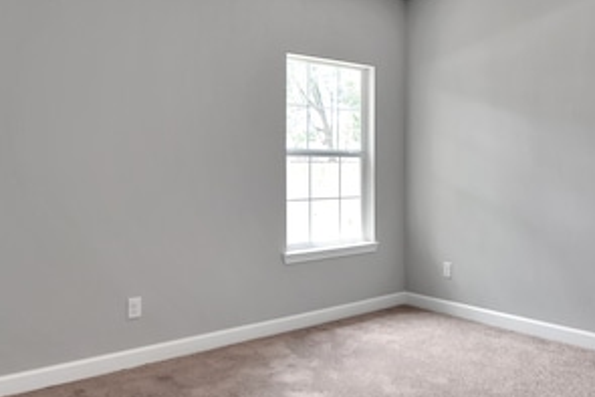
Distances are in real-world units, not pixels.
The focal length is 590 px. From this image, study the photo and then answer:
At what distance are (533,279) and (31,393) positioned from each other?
302cm

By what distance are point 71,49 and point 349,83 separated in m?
2.08

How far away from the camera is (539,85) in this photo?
380 cm

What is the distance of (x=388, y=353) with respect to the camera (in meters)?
3.68

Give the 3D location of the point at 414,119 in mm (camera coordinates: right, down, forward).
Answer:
(983, -654, 4772)

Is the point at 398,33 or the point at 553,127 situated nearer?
the point at 553,127

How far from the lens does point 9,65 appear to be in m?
3.24

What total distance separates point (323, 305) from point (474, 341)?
1163mm

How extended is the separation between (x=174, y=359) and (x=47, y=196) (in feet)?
3.94

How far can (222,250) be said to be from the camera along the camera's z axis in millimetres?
3981

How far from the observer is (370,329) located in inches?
166

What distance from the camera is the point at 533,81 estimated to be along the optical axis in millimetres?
3836

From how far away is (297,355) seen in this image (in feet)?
12.2

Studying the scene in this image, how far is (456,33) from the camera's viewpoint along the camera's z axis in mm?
4371

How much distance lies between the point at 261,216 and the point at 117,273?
98 centimetres

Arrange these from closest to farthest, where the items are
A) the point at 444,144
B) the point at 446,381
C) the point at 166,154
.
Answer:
1. the point at 446,381
2. the point at 166,154
3. the point at 444,144

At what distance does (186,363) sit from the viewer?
3666mm

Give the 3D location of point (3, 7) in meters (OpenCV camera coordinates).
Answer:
(-1.46, -0.98, 3.21)

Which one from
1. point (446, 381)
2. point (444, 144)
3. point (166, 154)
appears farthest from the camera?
point (444, 144)

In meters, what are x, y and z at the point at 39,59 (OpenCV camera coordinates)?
(-1.33, -0.74, 3.32)

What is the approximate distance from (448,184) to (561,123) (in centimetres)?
107

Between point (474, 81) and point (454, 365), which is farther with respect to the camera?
point (474, 81)

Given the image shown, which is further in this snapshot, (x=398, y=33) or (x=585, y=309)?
(x=398, y=33)
